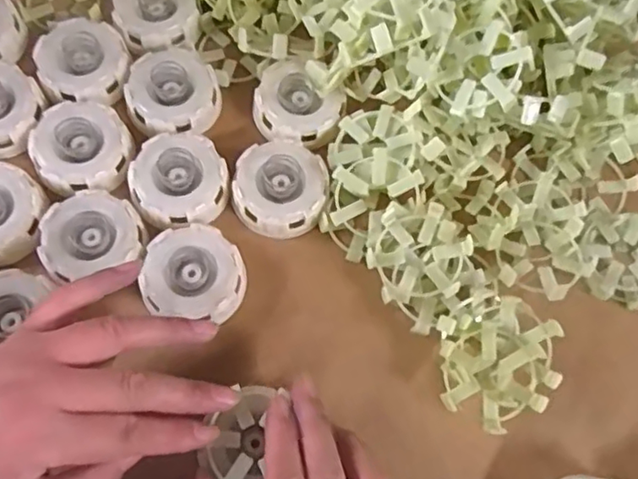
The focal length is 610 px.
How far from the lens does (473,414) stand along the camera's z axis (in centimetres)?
35.6

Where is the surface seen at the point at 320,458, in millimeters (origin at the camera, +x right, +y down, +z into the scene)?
(1, 105, 295)

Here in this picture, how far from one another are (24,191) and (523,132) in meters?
0.324

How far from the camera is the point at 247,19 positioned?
0.416 meters

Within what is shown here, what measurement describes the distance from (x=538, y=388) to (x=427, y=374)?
6.1 cm

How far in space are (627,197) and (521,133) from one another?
84mm

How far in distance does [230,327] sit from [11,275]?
13.0 cm

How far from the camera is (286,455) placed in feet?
0.963

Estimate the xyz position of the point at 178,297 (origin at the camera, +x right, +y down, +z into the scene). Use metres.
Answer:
(-0.081, 0.034, 0.353)

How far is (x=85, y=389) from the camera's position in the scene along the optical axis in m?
0.279

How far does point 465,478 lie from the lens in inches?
13.64

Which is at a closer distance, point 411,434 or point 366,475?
point 366,475

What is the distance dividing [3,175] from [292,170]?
17.8cm

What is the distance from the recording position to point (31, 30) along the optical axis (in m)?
0.429

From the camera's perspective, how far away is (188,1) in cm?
42.9

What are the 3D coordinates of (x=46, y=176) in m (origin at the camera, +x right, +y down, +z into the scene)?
(-0.169, -0.039, 0.374)

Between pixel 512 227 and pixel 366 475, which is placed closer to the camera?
pixel 366 475

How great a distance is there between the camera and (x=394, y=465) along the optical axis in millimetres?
347

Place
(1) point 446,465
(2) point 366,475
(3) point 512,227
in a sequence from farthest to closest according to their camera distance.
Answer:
(3) point 512,227
(1) point 446,465
(2) point 366,475

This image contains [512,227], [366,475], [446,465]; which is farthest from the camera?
[512,227]

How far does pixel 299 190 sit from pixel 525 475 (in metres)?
0.210

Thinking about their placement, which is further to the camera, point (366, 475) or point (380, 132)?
point (380, 132)

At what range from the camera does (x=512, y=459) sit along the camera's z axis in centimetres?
35.2
